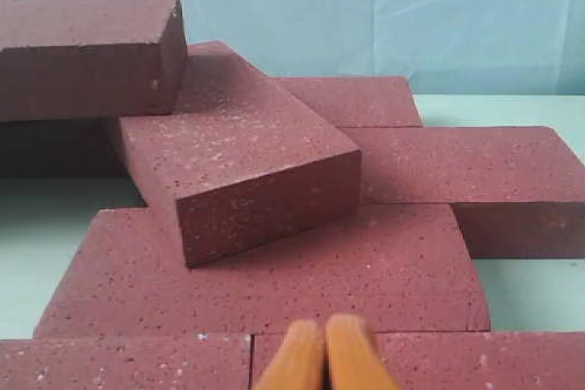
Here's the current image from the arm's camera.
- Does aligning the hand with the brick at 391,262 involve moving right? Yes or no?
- Yes
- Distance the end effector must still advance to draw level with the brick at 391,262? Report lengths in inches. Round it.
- 8 inches
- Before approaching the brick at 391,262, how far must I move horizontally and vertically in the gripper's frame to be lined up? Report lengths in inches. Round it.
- Right: 2 inches, then down: 3 inches
